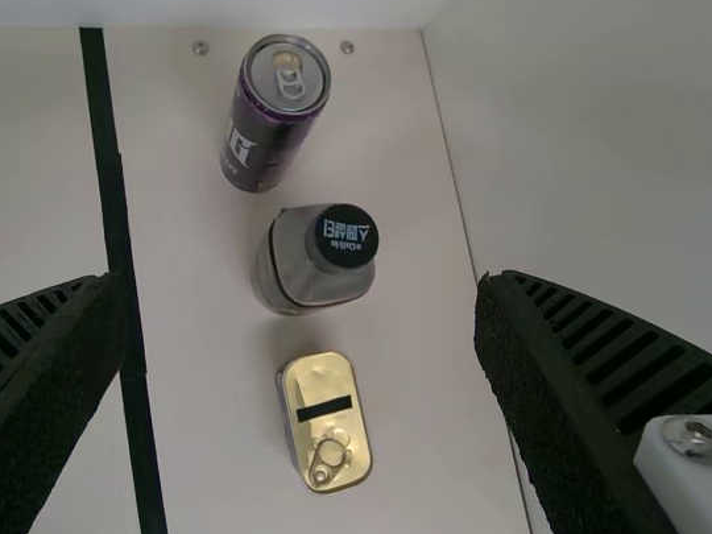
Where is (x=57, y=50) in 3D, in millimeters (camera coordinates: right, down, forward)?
(-248, -179, 413)

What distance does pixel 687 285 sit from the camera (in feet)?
1.004

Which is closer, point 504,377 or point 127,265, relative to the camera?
point 504,377

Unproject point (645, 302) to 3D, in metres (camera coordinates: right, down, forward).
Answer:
(0.184, 0.023, 0.334)

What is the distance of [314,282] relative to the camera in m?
0.313

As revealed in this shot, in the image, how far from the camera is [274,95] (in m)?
0.306

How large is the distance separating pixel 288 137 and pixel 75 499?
0.296 meters

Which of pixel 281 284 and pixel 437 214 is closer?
pixel 281 284

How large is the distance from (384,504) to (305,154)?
12.17 inches

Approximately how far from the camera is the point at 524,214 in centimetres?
43.0

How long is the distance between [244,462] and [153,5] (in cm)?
37.8

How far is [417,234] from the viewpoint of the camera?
1.610 feet

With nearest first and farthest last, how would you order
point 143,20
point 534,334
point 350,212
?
point 534,334
point 350,212
point 143,20

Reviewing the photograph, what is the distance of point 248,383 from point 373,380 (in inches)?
4.23

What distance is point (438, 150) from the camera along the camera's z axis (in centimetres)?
51.6

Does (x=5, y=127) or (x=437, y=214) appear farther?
(x=437, y=214)

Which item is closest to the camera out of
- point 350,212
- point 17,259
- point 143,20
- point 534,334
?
point 534,334

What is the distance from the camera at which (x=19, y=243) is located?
1.247ft

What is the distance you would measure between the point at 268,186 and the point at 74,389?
35.9cm

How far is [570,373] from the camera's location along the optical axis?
0.265 feet

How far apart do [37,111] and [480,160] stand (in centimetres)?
37.7

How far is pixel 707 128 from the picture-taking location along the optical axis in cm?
28.0

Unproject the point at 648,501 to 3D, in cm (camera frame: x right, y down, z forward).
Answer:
(3.3, 2.7, 6.1)
